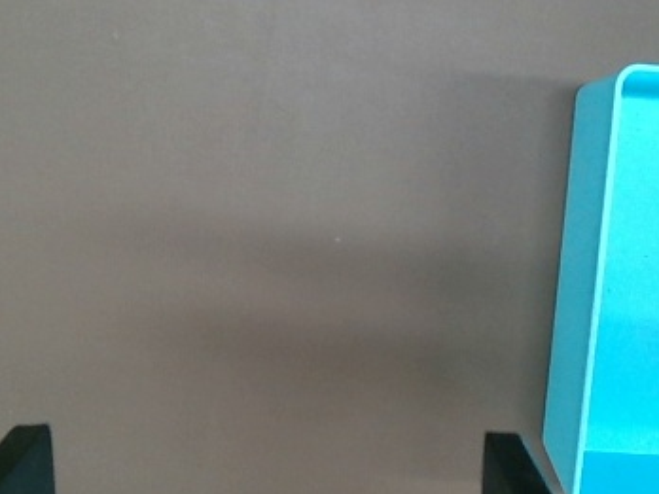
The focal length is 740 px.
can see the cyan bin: yes
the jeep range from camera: jeep not found
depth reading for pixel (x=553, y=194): 581mm
